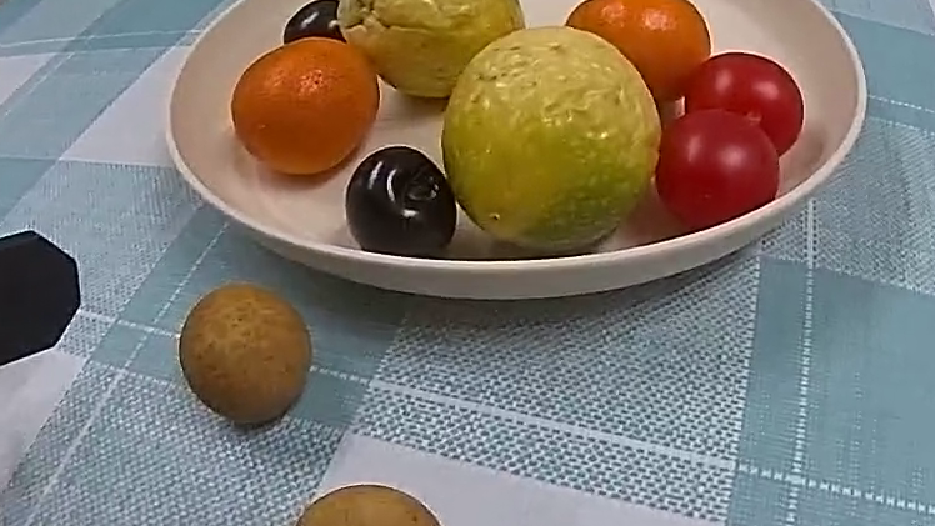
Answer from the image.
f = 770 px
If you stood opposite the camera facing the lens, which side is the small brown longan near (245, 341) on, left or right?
Right.
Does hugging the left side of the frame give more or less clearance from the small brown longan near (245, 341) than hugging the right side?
Less.
